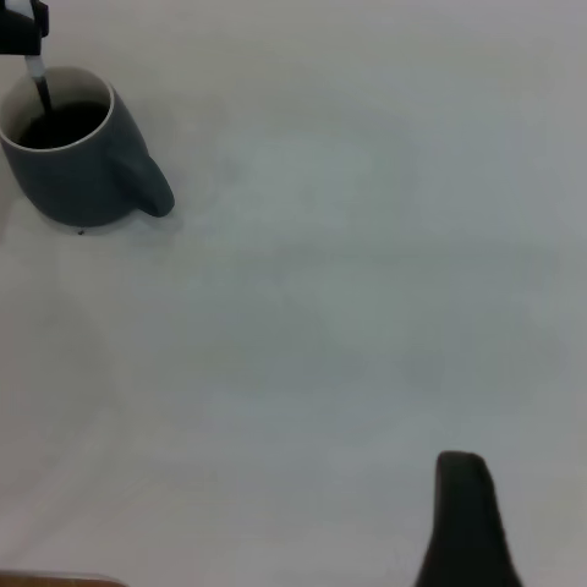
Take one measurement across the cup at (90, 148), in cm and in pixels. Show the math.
Actual size ≈ 9.5 cm
Edge pixels: (21, 186), (135, 124)
Size in pixels = √((135 - 21)² + (186 - 124)²) = 130 px
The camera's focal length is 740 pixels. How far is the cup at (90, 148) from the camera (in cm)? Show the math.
Distance from the camera = focal length × actual size / size in pixels = 740 × 9.5 / 130 = 54.1 cm
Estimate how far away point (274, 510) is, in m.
0.464
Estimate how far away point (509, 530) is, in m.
0.458
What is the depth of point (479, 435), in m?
0.487
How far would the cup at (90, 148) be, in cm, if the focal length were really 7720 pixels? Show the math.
Distance from the camera = focal length × actual size / size in pixels = 7720 × 9.5 / 130 = 564.2 cm
